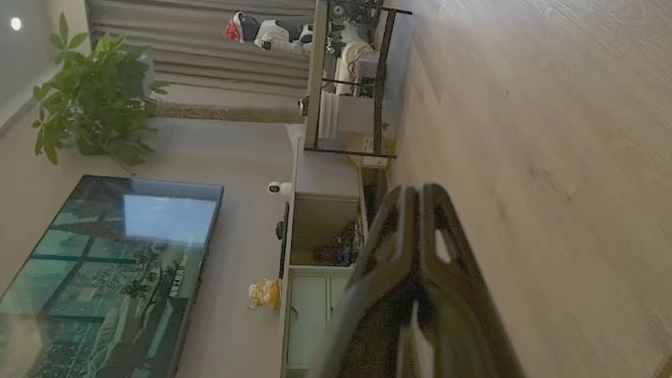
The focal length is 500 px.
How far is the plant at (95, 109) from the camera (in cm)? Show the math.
True size ≈ 84.9 cm
Opposite edges: (85, 154), (112, 35)
Size in the image = √((112 - 85)² + (154 - 35)²) = 122 px
Distance from the camera = focal length · true size / size in the image = 500 · 84.9 / 122 = 348.0 cm
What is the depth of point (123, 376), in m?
2.107
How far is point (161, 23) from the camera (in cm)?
384.0
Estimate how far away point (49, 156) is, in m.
3.193
